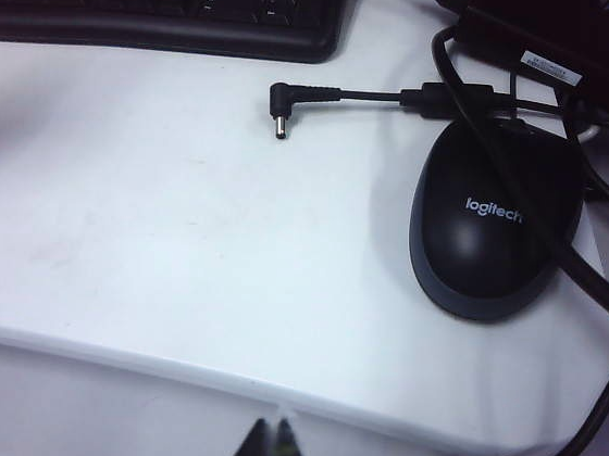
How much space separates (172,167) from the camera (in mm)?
252

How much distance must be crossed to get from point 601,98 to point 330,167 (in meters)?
0.16

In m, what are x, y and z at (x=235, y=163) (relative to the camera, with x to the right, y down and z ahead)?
(-0.035, -0.033, 0.254)

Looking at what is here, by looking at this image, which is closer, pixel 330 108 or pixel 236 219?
pixel 236 219

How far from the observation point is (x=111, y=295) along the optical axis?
0.684ft

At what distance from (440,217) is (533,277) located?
0.130 feet

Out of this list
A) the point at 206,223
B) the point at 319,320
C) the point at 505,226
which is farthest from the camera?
the point at 206,223

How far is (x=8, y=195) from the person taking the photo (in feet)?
0.79

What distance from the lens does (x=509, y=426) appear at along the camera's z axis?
0.572ft

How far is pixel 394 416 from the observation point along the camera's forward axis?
0.18 meters

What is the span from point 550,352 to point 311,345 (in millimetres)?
93

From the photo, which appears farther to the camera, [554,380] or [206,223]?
[206,223]

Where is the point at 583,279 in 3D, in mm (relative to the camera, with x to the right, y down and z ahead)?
(86, 16, 150)

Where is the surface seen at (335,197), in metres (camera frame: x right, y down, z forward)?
(0.015, -0.015, 0.239)

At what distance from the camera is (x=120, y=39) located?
0.31 metres

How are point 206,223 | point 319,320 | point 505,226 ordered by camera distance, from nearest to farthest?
point 505,226 → point 319,320 → point 206,223

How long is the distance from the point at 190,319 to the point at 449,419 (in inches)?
4.17

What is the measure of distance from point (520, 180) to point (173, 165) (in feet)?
0.54

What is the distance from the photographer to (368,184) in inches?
9.60

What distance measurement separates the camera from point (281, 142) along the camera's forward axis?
0.860 ft

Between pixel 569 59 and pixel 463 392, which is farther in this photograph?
pixel 569 59

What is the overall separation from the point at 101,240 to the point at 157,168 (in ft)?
0.15

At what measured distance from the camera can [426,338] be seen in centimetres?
19.4
